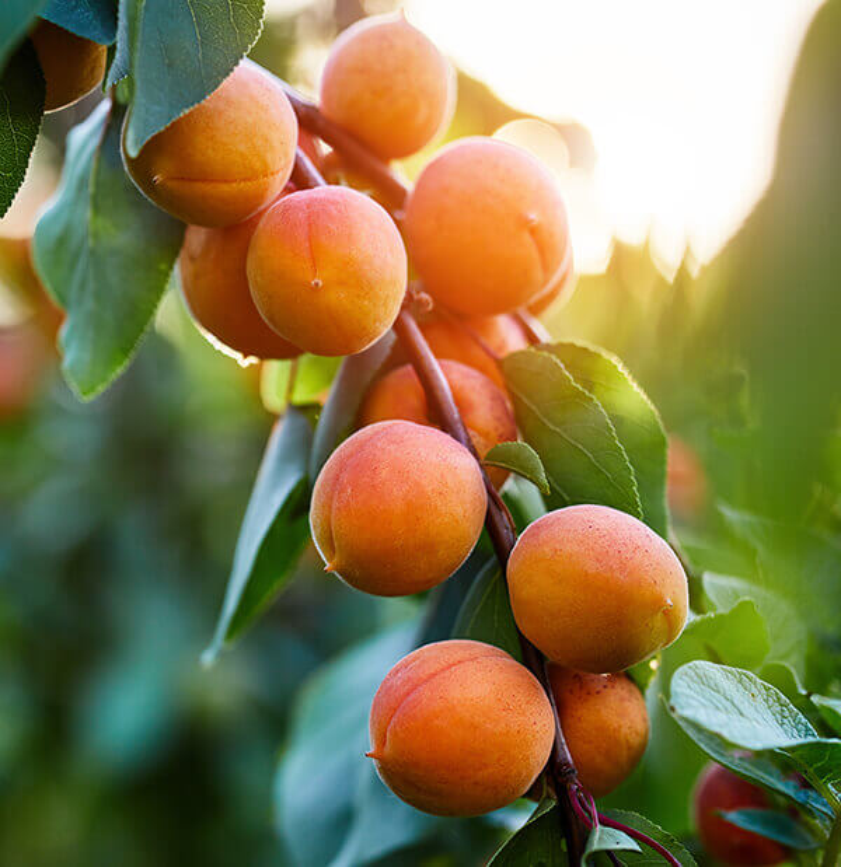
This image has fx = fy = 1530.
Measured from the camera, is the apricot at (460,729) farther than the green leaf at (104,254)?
no
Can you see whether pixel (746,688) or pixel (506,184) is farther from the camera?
pixel (506,184)
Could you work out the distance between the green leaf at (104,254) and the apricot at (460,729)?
17.7 centimetres
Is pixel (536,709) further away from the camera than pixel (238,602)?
no
